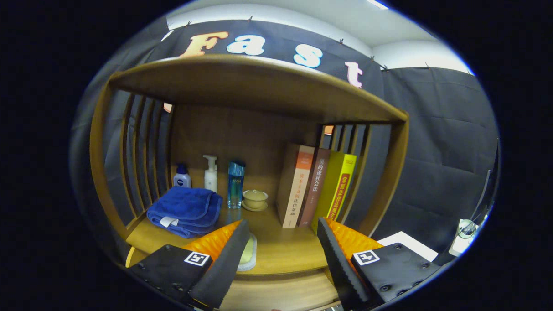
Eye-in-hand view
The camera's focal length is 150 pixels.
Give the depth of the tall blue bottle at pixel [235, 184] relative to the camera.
Estimated at 0.459 m.
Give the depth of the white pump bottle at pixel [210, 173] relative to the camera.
Estimated at 0.457 m.
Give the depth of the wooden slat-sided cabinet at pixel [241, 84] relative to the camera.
Estimated at 0.233 m.
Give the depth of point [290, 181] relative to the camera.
Estimated at 0.395 m.
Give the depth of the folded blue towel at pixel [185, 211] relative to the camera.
Estimated at 0.286 m.
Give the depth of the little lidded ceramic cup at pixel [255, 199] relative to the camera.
Estimated at 0.448 m.
